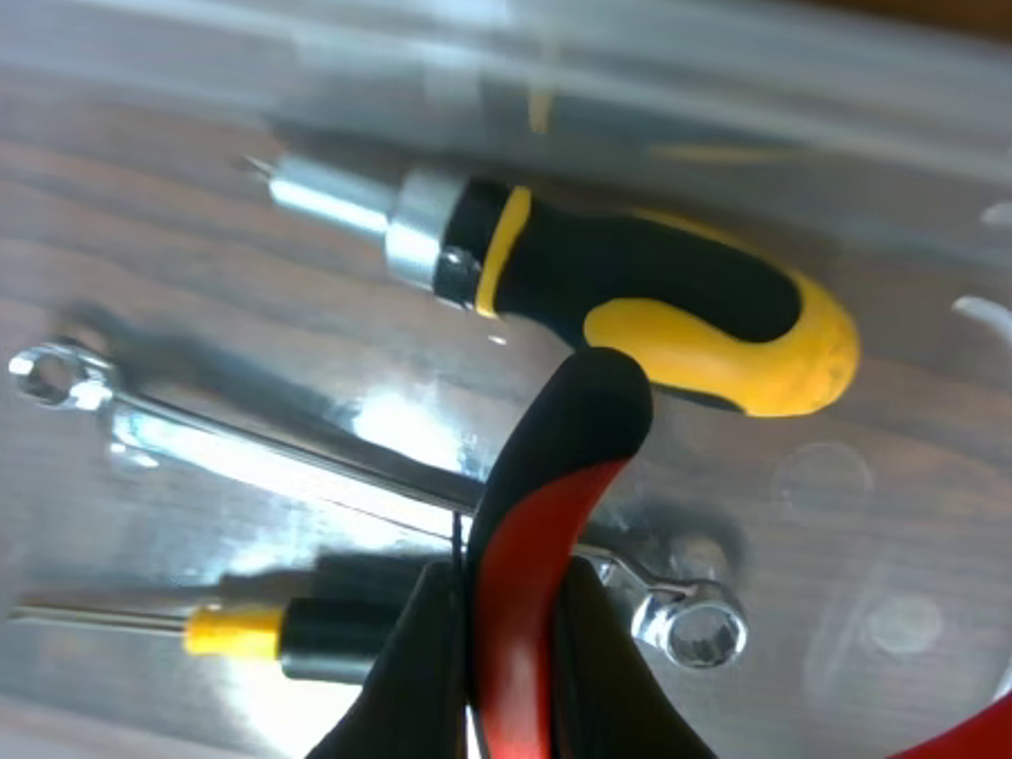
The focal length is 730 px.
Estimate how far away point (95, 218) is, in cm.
16.3
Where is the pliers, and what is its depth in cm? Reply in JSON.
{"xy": [513, 648], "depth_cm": 8.0}
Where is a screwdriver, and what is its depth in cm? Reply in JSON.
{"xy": [643, 285], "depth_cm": 13.0}
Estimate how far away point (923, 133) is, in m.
0.14
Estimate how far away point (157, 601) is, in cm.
18.2
